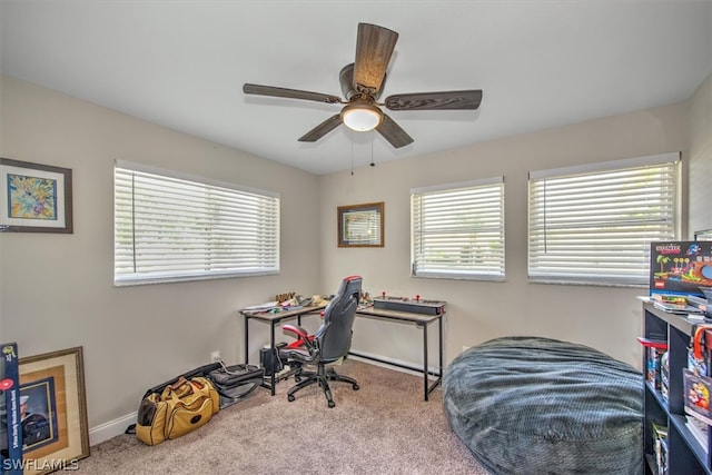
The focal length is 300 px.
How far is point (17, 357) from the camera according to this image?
5.63 feet

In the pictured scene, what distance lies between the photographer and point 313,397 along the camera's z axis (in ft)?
9.11

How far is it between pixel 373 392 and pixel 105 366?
222 cm

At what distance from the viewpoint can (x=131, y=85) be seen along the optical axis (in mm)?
1964

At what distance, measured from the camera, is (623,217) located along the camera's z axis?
2430 millimetres

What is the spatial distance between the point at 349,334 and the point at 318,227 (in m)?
1.81

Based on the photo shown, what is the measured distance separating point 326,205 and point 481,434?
3.15 m

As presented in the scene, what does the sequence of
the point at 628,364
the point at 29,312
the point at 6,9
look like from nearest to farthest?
the point at 6,9 < the point at 29,312 < the point at 628,364

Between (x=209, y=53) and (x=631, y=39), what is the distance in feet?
7.43

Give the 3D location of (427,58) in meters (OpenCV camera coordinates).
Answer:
(0.41, -1.02, 1.69)

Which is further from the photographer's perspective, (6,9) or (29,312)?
(29,312)

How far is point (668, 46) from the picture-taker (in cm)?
161

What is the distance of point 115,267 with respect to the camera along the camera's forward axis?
2299 mm

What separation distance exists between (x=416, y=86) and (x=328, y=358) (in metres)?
2.34

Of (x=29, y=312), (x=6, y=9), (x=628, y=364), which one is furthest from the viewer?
(x=628, y=364)

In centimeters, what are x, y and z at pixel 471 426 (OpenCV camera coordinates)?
(70, 115, 181)

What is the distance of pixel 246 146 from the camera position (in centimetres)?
310

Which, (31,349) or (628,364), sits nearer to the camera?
(31,349)

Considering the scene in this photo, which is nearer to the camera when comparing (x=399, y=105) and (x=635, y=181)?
(x=399, y=105)

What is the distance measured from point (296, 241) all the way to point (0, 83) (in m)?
2.71

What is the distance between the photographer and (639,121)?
236 centimetres

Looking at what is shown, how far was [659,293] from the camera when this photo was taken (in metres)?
1.38

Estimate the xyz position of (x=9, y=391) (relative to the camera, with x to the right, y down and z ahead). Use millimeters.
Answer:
(-1931, 855, 1657)
